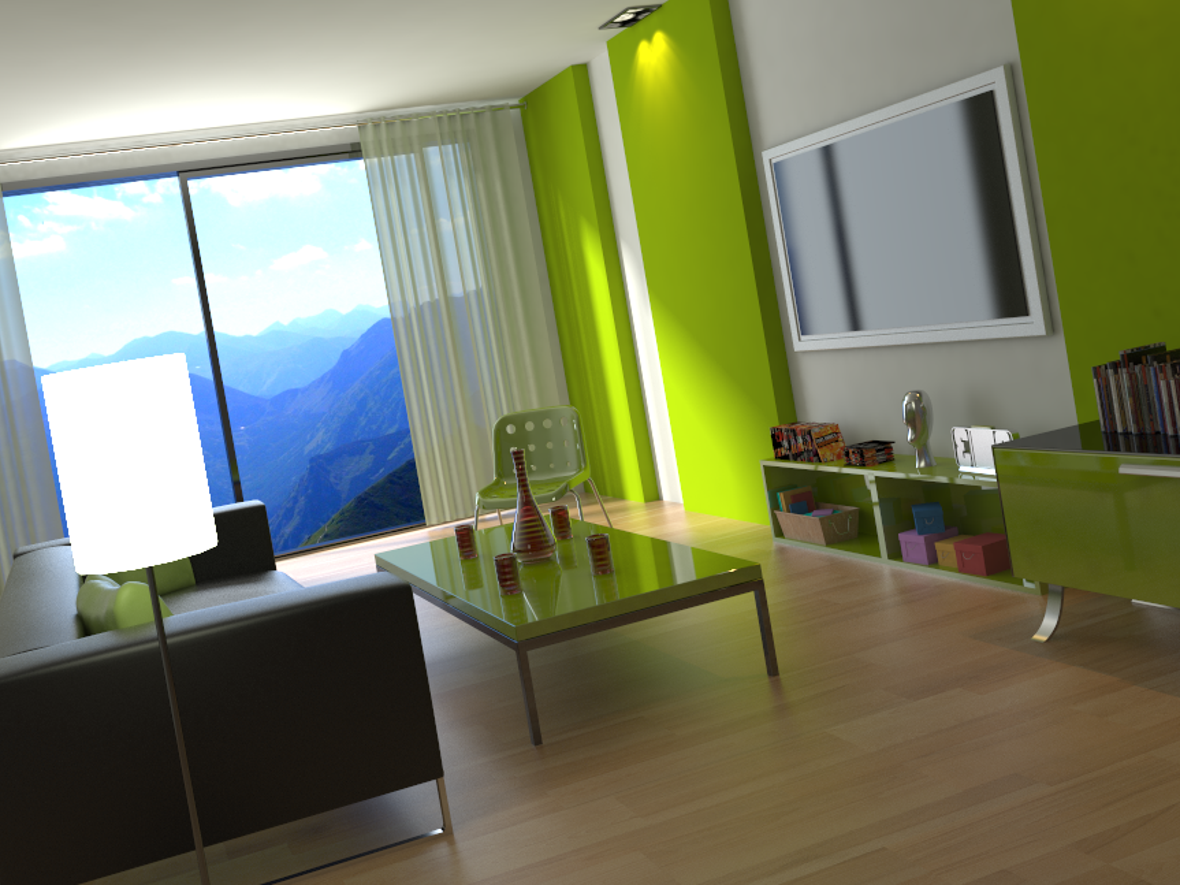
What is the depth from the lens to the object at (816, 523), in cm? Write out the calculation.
Edge pixels: (781, 530), (858, 520)
Real size across the line of sight: about 34.8 cm
Size in the image = sqrt((858 - 781)^2 + (530 - 520)^2) = 78 px
Focal length: about 1210 px
Distance = focal length * real size / size in the image = 1210 * 34.8 / 78 = 539.8 cm
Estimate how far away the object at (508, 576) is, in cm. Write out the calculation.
Edge pixels: (504, 552), (511, 595)
Real size across the line of sight: about 13.9 cm
Size in the image = sqrt((511 - 504)^2 + (595 - 552)^2) = 44 px
Distance = focal length * real size / size in the image = 1210 * 13.9 / 44 = 382.2 cm
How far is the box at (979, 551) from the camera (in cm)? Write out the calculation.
Edge pixels: (955, 553), (1009, 553)
Real size across the line of sight: about 19.5 cm
Size in the image = 1009 - 955 = 54 px
Distance = focal length * real size / size in the image = 1210 * 19.5 / 54 = 436.9 cm
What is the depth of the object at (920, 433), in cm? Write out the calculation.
Edge pixels: (915, 390), (922, 467)
Real size across the line of sight: about 30.0 cm
Size in the image = sqrt((922 - 915)^2 + (467 - 390)^2) = 77 px
Distance = focal length * real size / size in the image = 1210 * 30.0 / 77 = 471.4 cm
